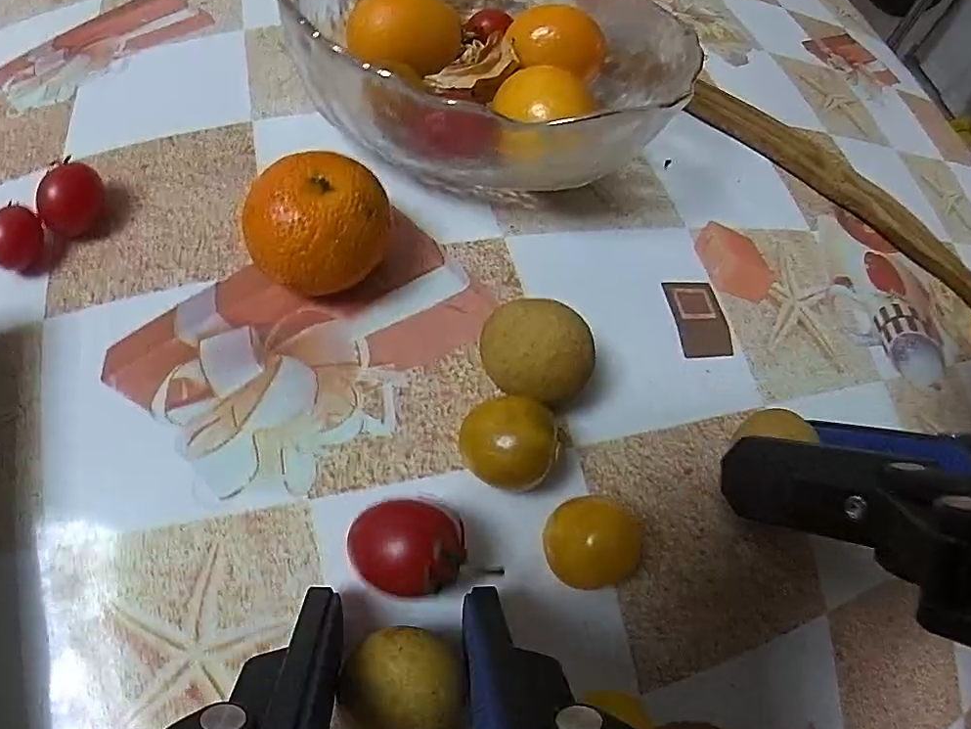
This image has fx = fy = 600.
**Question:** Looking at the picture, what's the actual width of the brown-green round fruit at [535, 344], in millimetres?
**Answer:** 27 millimetres

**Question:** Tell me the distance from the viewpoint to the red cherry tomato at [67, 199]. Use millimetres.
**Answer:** 140 millimetres

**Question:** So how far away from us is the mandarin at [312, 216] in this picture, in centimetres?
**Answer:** 12.8 centimetres

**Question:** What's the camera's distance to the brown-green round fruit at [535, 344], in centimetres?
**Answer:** 12.9 centimetres

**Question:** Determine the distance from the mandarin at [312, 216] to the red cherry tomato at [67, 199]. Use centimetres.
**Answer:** 7.7 centimetres

